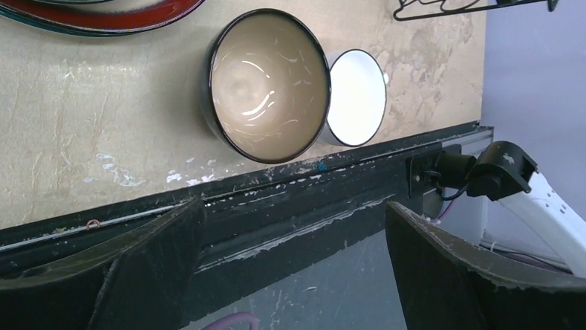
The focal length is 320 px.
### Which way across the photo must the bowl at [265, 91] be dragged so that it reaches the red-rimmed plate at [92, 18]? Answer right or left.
left

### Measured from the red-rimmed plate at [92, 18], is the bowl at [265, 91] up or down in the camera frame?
down

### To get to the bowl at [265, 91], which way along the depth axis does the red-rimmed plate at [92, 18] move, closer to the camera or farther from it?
farther

